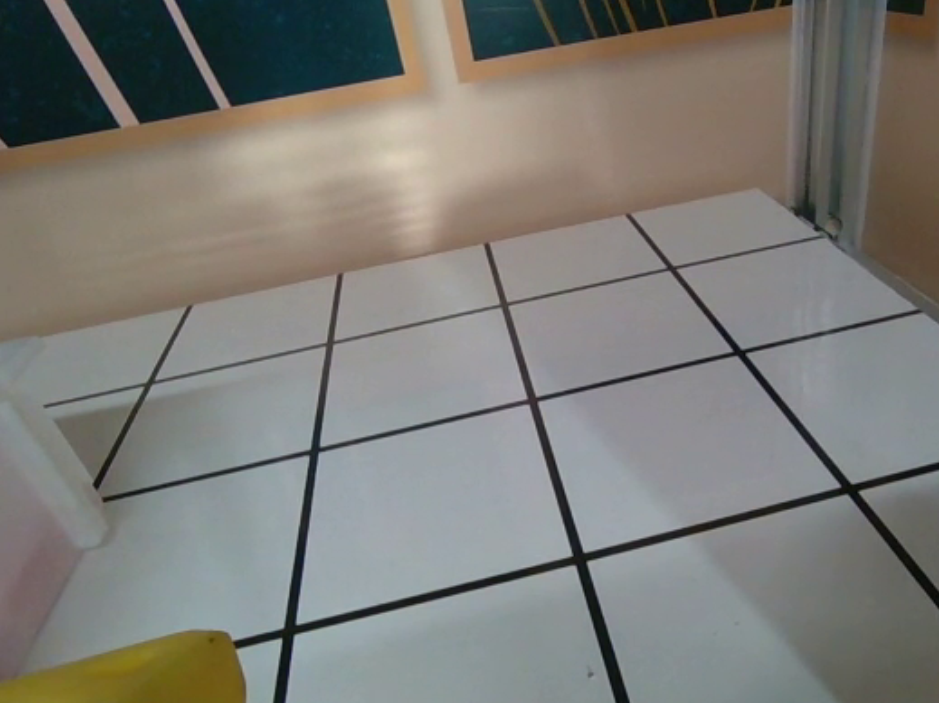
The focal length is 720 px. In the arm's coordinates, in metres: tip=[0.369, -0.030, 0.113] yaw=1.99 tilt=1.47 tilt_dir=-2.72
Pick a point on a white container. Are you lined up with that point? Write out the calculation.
White container: at (47, 503)
Where the gripper would land, going straight down: below the image
Gap right in the image ≈ -0.208 m
Gap up in the image ≈ 0.143 m
Image right, in the arm's axes = (cos(yaw), sin(yaw)) = (cos(1.99), sin(1.99)) = (-0.407, 0.913)
Image up, in the arm's axes = (-sin(yaw), cos(yaw)) = (-0.913, -0.407)
Move = gap right · image right + gap up · image up = -0.208 · (-0.407, 0.913) + 0.143 · (-0.913, -0.407) = (-0.046, -0.248) m
New position = tip + move = (0.369, -0.030) + (-0.046, -0.248) = (0.323, -0.278) m
Distance to move = √((-0.046)² + (-0.248)²) = 0.252 m
Lined up (within 0.02 m)? 0.252 ≥ 0.02, so no
